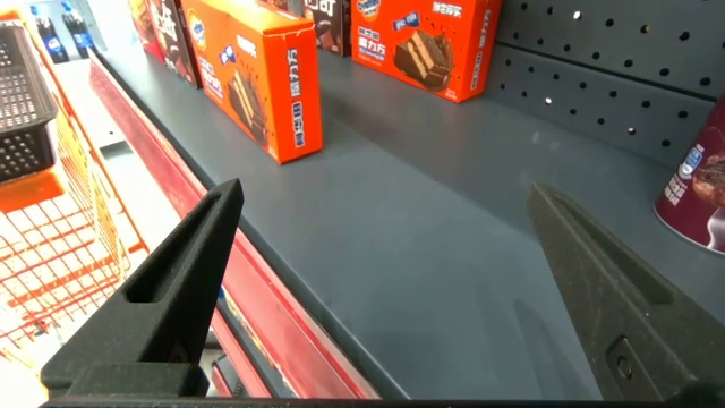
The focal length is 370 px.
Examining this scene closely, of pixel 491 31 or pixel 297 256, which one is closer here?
pixel 297 256

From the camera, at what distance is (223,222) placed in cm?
10.6

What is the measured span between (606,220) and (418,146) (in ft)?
0.50

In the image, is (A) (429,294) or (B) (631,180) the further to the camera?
(B) (631,180)

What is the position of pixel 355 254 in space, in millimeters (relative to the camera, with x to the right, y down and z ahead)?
(-4, 32, 230)

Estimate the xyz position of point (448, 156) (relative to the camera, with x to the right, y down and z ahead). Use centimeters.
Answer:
(7.3, -3.8, 31.5)

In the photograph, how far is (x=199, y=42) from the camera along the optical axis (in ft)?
1.13

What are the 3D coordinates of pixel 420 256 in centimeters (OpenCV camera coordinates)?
(3.6, 3.4, 23.1)

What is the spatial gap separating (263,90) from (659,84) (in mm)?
310

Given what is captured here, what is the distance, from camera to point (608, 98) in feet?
1.06

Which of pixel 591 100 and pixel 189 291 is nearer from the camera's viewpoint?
pixel 189 291

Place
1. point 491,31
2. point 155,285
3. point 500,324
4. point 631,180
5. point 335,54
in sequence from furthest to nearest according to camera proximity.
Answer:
1. point 335,54
2. point 491,31
3. point 631,180
4. point 500,324
5. point 155,285

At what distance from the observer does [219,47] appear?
1.013 ft

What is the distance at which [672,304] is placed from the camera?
3.00 inches

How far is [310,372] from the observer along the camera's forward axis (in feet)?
0.65

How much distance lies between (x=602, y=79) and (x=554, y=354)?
0.828 ft

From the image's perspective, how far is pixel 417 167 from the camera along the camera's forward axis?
0.30 m

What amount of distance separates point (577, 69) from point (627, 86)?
43 mm

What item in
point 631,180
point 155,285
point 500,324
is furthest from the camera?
point 631,180

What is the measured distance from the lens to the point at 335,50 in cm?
49.8

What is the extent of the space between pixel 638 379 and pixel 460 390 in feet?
0.36

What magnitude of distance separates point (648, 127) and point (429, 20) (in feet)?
0.71

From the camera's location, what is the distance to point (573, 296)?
0.320ft
